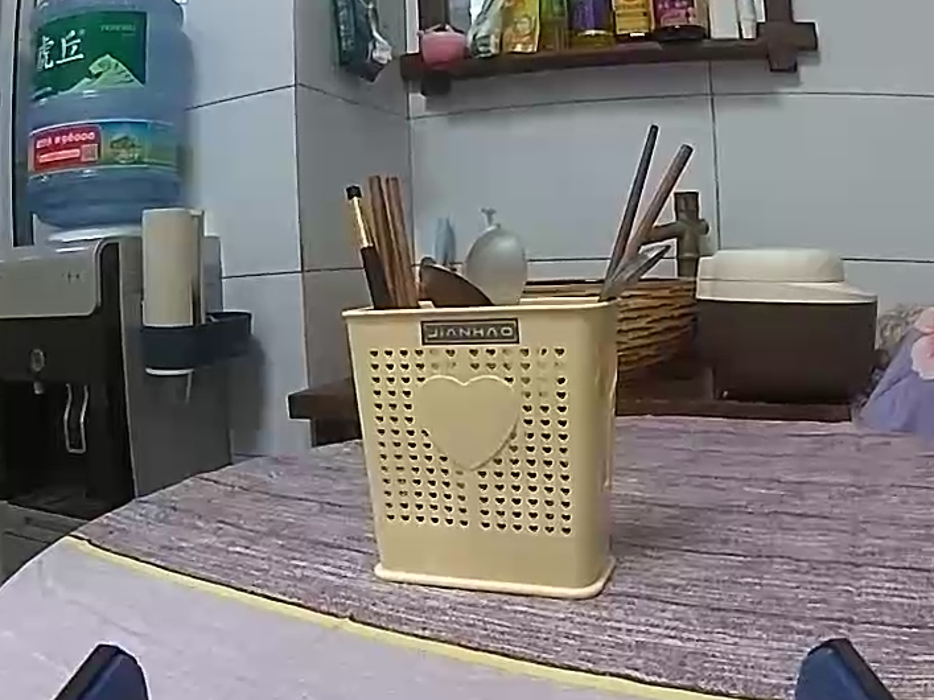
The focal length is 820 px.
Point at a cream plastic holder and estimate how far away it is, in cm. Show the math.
Location: (486, 415)
Edge pixels: (364, 453), (612, 447)
Span in the image = √((612 - 364)² + (453 - 447)²) = 248 px
Real span ≈ 13.6 cm
Distance = focal length · real span / span in the image = 820 · 13.6 / 248 = 45.0 cm
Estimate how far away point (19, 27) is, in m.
1.175
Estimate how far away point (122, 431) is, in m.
1.087
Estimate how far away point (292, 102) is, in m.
1.178
